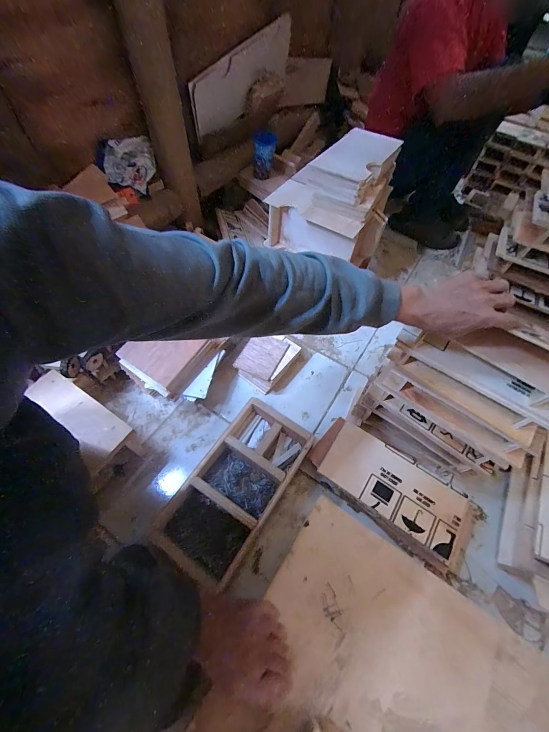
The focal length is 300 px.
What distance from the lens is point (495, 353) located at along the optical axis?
0.456m

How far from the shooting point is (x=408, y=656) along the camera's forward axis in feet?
1.301

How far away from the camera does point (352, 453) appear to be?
580mm

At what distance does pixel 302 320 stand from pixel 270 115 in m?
1.056

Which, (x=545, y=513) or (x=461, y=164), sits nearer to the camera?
(x=545, y=513)

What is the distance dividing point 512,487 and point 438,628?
0.358 meters

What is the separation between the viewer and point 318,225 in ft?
2.396

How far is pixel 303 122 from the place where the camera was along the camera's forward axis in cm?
110.0

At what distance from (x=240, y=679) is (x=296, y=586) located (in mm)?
118

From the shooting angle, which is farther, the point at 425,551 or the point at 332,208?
the point at 332,208

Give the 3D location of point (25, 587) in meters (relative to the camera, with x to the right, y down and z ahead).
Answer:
(-0.315, 0.280, 0.377)

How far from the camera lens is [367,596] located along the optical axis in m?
0.428

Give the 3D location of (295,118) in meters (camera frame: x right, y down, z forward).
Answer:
(0.077, -0.891, 1.071)

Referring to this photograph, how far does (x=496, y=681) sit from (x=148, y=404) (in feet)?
2.412

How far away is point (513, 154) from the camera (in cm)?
115.1

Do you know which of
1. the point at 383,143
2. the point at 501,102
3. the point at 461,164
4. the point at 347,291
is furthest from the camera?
the point at 461,164

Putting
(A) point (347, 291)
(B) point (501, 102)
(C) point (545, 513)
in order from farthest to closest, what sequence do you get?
1. (B) point (501, 102)
2. (C) point (545, 513)
3. (A) point (347, 291)

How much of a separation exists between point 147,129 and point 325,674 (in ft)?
3.266

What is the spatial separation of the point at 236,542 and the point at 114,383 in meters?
0.448

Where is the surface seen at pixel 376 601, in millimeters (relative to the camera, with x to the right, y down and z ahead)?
(146, 337, 426)

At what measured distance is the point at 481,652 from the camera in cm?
40.3

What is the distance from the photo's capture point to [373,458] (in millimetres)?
573

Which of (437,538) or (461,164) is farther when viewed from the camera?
(461,164)
